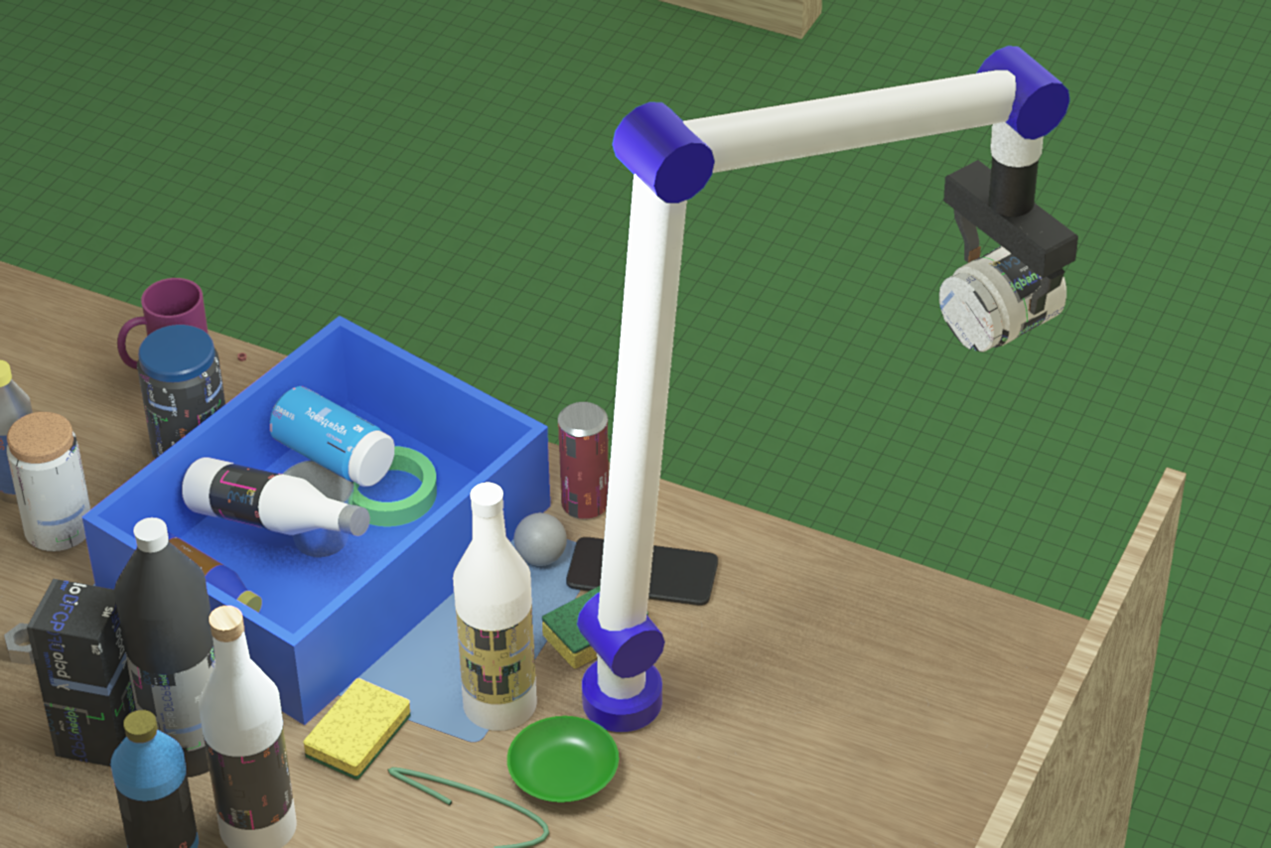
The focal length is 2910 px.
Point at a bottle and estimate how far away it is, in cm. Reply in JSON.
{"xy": [167, 637], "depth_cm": 279.1}
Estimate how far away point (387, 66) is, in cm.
508.6
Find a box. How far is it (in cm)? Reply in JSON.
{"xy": [81, 670], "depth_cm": 284.7}
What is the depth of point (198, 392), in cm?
317.3
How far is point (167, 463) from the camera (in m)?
3.10
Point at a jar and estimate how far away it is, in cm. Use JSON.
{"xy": [332, 436], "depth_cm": 308.8}
